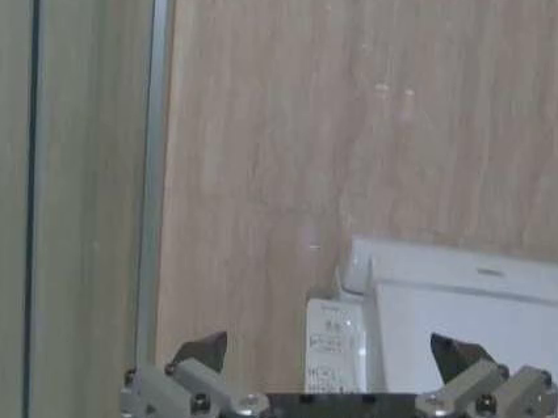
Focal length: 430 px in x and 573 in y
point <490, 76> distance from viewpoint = 85.5 centimetres
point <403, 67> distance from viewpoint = 86.3 centimetres
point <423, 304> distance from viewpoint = 57.0 centimetres
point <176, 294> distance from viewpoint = 93.0 centimetres
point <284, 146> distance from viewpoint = 89.7 centimetres
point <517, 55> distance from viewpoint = 84.6 centimetres
